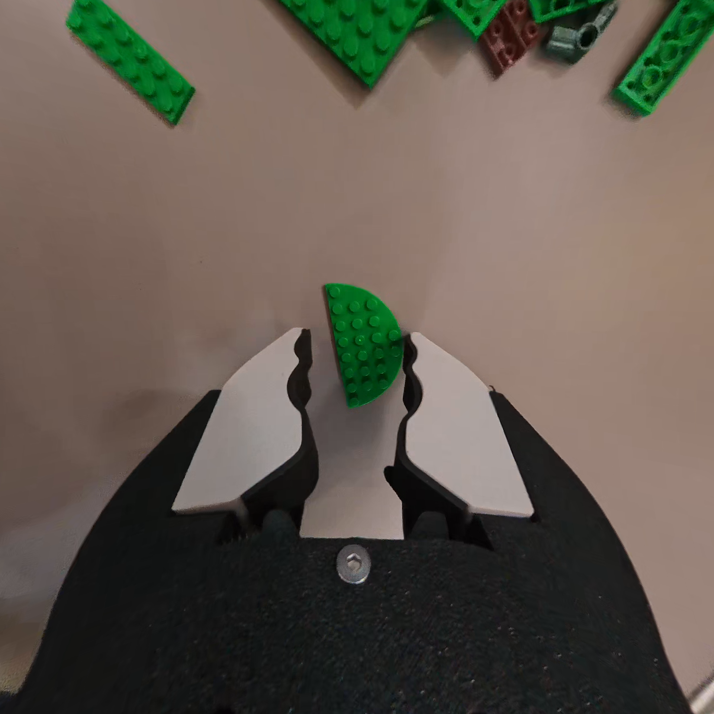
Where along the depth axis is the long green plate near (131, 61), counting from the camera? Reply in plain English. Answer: It's 4.6 inches away.
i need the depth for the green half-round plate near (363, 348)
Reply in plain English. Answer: I'd say 5.8 inches.
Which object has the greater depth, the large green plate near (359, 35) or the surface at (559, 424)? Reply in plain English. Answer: My answer is the surface at (559, 424).
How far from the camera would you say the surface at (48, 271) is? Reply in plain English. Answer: Maybe 5.8 inches.
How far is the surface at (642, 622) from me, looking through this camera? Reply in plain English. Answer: It's 1.8 inches away.
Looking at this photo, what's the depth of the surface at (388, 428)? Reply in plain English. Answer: The camera is 6.4 inches from the surface at (388, 428).
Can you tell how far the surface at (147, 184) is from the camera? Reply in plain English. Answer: Depth: 5.2 inches.
